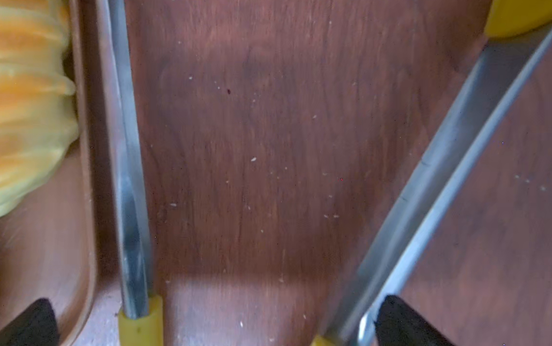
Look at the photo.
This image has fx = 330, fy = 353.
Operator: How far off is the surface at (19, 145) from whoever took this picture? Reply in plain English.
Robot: About 89 mm from the camera.
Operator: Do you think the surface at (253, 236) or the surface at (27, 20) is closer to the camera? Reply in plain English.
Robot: Should be the surface at (27, 20).
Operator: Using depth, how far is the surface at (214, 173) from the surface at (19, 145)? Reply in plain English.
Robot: 70 mm
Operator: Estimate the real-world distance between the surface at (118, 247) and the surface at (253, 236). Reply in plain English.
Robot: My estimate is 53 mm.
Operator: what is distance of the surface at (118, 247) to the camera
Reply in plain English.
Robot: The depth is 117 mm.
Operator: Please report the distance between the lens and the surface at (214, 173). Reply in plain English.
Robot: The surface at (214, 173) sits about 134 mm away.
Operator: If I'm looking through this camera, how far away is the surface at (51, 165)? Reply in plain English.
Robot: Roughly 99 mm from the viewpoint.
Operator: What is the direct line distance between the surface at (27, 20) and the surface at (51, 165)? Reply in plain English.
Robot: The distance is about 44 mm.
